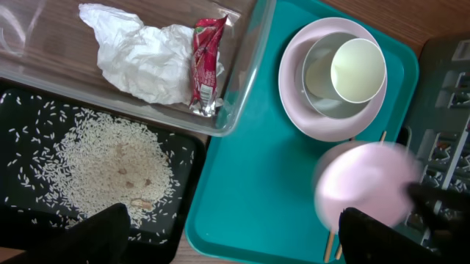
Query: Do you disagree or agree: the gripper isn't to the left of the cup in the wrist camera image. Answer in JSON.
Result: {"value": "disagree"}
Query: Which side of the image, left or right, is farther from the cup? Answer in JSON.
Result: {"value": "left"}
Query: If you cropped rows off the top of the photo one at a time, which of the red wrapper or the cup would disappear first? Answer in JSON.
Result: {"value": "the red wrapper"}
